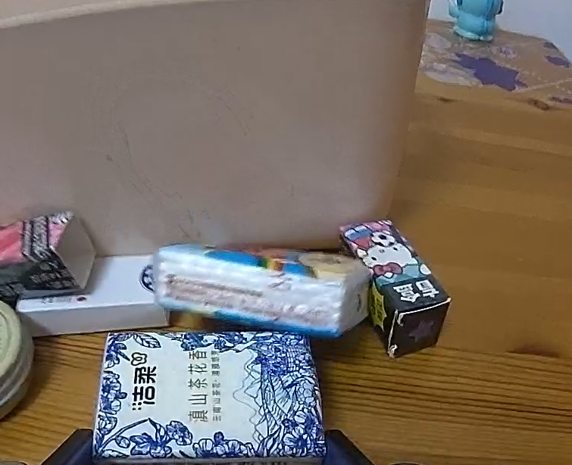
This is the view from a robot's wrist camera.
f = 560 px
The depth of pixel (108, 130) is 0.183 meters.
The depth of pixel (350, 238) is 0.222 meters.
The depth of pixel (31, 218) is 0.202 meters.
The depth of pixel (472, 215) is 0.278 meters.
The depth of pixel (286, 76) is 0.181 meters.
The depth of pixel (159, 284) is 0.184 meters.
